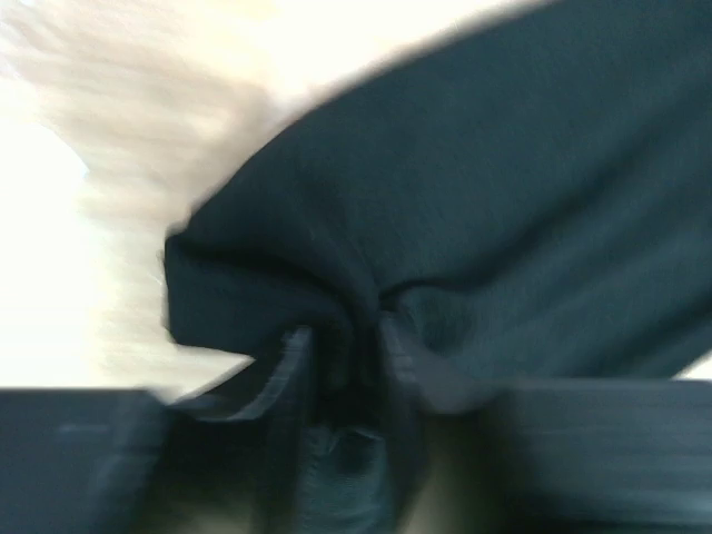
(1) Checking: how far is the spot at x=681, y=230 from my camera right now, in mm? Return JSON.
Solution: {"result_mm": 211}
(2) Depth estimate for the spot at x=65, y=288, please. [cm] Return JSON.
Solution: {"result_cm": 13.5}
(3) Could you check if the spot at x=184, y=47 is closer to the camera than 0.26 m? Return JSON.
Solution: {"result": true}
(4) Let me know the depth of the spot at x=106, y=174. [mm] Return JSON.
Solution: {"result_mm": 129}
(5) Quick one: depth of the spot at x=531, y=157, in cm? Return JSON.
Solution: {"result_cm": 18.2}
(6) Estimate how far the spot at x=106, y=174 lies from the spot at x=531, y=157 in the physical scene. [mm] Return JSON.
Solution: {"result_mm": 158}
